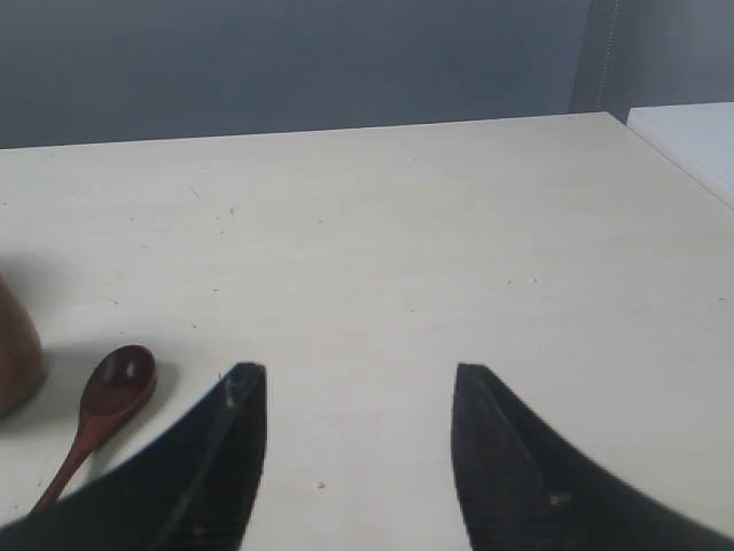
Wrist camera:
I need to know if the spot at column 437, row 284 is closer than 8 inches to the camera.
no
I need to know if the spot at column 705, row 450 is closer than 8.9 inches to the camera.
no
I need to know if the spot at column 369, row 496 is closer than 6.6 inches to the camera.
no
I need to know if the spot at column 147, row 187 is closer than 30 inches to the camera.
yes
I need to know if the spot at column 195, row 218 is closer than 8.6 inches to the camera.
no
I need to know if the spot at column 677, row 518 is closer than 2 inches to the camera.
no
